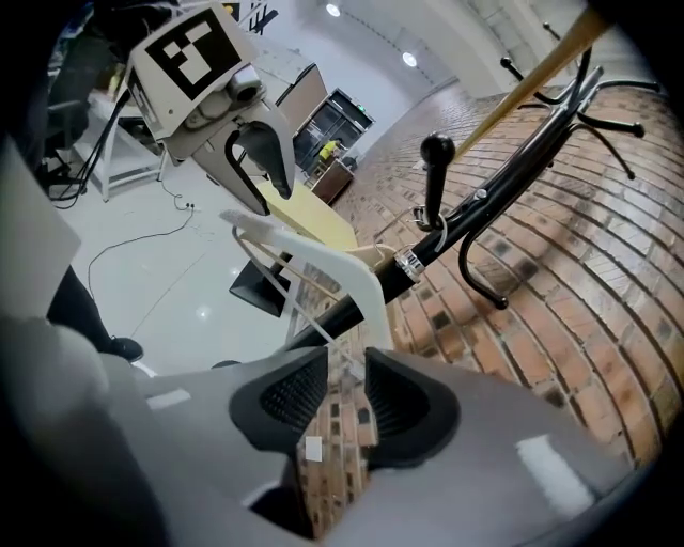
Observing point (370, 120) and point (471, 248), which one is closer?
point (471, 248)

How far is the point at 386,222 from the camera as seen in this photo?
87.8cm

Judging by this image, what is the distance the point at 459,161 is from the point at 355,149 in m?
4.917

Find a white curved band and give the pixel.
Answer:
(311,245)

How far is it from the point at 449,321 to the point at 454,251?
21.5 cm

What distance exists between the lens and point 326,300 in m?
0.943

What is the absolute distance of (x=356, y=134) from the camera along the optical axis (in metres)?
4.331

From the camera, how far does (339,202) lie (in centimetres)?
237.9

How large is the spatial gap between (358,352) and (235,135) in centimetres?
59.9

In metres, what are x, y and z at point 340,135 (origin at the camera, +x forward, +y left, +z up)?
(4.370, 0.179, 4.322)

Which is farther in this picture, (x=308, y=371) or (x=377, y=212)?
(x=377, y=212)

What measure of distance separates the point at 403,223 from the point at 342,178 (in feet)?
7.844

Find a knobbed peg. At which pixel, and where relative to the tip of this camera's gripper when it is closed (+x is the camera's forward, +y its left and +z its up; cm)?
[433,172], offset (-1.4, -6.6, 11.8)

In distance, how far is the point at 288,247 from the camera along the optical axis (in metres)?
0.192

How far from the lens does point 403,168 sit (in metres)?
1.150

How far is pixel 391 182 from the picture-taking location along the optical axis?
1.178 meters

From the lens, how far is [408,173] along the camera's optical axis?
1011 millimetres

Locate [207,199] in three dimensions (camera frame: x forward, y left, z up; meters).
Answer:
(1.254, 1.379, 0.693)
